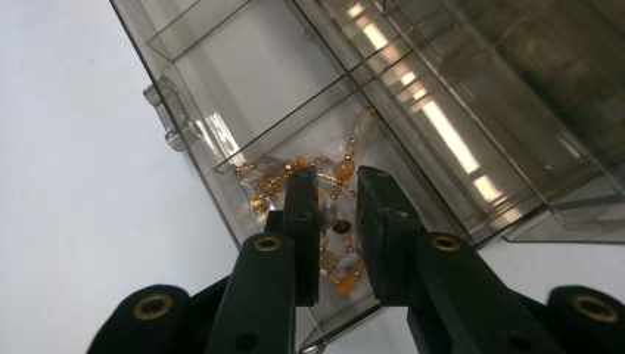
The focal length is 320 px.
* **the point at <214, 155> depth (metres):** 0.145
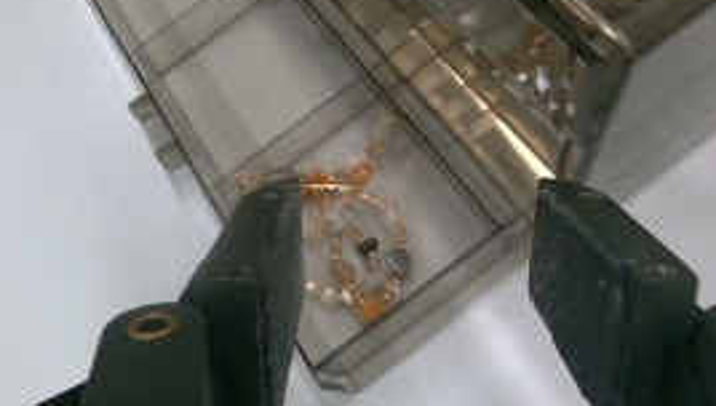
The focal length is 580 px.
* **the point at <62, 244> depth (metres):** 0.222
